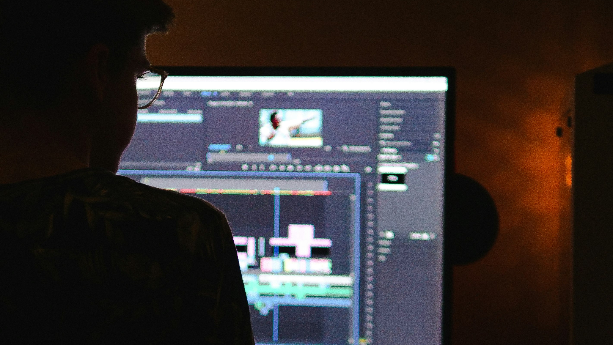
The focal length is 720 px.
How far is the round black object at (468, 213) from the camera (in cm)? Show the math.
Opposite edges: (462, 174), (460, 265)
Actual size ≈ 15.8 cm
Apparent size = √((462 − 460)² + (265 − 174)²) = 91 px
Distance = focal length × actual size / apparent size = 720 × 15.8 / 91 = 125.0 cm
